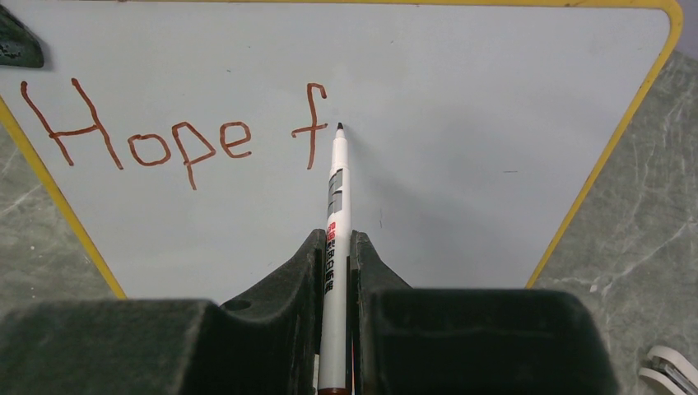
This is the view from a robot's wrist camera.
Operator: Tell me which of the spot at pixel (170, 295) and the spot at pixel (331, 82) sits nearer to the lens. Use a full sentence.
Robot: Comparing the spot at pixel (170, 295) with the spot at pixel (331, 82), the nearer to the camera is the spot at pixel (331, 82).
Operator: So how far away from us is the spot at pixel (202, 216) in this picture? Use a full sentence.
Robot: From the viewpoint of this photo, the spot at pixel (202, 216) is 22.8 centimeters away.
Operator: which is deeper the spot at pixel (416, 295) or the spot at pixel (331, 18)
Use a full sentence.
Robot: Of the spot at pixel (416, 295) and the spot at pixel (331, 18), the more remote from the camera is the spot at pixel (331, 18).
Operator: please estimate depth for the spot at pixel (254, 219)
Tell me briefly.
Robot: The depth of the spot at pixel (254, 219) is 23.5 centimeters.
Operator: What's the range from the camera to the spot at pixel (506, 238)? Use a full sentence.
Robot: Measured from the camera, the spot at pixel (506, 238) is 28.4 centimeters away.
